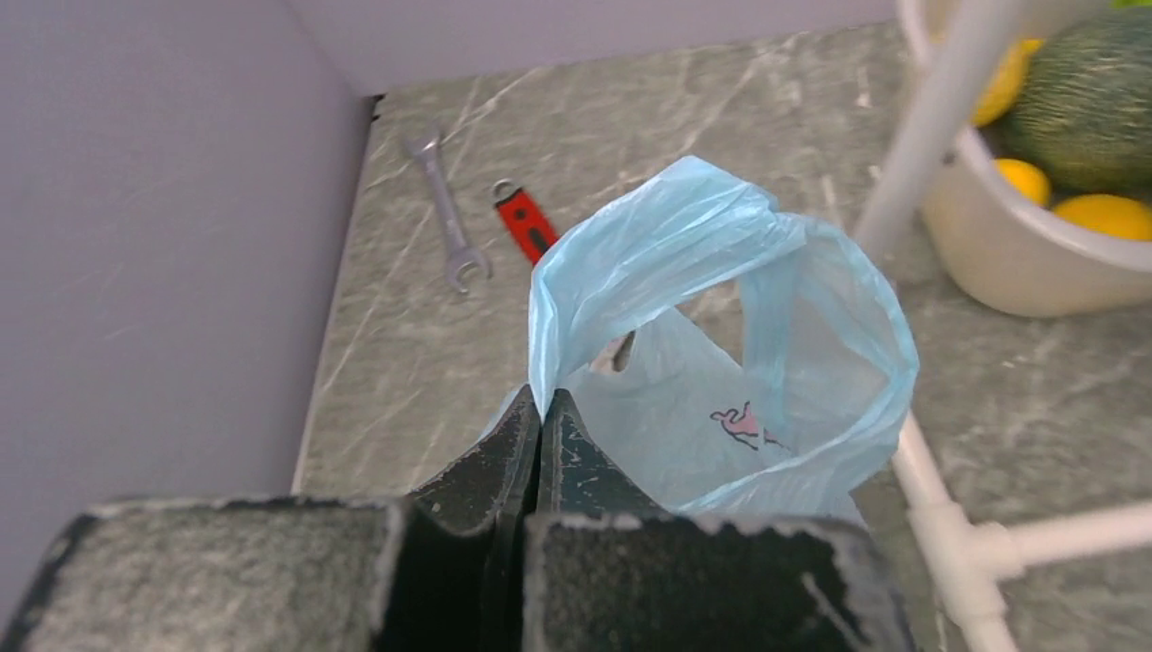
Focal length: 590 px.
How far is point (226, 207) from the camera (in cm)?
50.0
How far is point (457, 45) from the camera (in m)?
0.621
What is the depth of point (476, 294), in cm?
55.0
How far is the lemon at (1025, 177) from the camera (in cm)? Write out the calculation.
Real size ≈ 4.2 cm
Edge pixels: (1005, 159), (1049, 199)
Size in the image = √((1049 - 1005)² + (199 - 159)²) = 59 px
Depth = focal length · real size / size in the image = 590 · 4.2 / 59 = 42.0 cm
